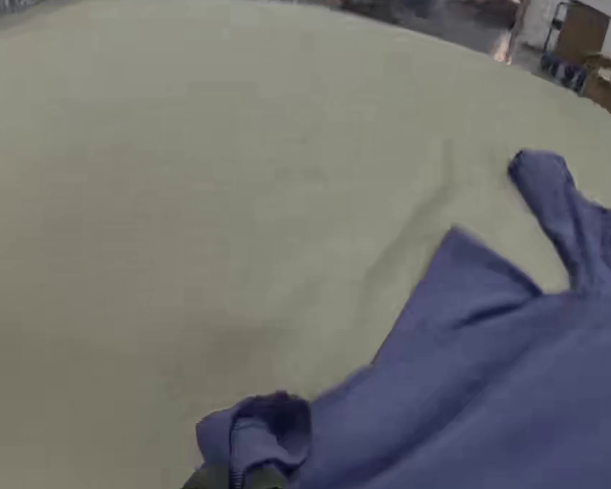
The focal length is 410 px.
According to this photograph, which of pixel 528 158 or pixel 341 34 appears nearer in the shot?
pixel 528 158

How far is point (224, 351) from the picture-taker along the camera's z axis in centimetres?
21.8

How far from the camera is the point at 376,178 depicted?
1.293ft

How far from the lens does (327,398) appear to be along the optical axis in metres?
0.21

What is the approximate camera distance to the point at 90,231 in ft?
0.87

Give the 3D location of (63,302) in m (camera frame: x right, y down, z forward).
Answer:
(-0.145, 0.033, 0.218)

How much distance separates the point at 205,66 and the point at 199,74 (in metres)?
0.04

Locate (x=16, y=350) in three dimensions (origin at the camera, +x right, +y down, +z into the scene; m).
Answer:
(-0.160, 0.058, 0.186)

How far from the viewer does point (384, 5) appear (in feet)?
12.73

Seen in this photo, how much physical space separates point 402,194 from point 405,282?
11.6 centimetres

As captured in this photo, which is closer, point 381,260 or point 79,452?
point 79,452

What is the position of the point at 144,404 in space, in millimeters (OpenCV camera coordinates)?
(-79, 80, 184)

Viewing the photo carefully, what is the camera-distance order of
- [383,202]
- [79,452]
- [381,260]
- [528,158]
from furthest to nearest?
[528,158] > [383,202] > [381,260] > [79,452]

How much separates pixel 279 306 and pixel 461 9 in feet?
25.20

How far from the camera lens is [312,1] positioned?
3.93 m

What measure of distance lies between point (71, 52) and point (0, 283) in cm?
52.8

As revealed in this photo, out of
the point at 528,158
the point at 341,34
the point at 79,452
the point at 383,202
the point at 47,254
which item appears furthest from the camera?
the point at 341,34

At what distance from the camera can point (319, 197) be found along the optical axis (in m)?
0.35

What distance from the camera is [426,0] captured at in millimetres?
5146

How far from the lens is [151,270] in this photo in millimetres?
251

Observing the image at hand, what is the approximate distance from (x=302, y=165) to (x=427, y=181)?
0.430ft

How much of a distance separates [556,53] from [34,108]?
6.02 m
